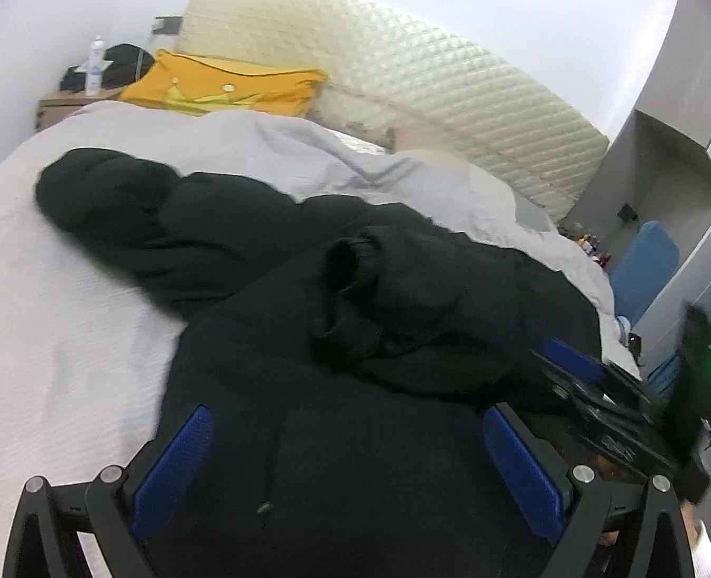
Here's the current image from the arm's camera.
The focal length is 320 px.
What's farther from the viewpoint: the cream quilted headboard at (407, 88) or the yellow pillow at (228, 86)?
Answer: The cream quilted headboard.
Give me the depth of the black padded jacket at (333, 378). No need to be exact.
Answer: 264 mm.
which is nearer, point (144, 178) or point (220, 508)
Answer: Point (220, 508).
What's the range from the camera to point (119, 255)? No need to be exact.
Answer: 290 mm.
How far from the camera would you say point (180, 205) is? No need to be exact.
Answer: 296 mm.
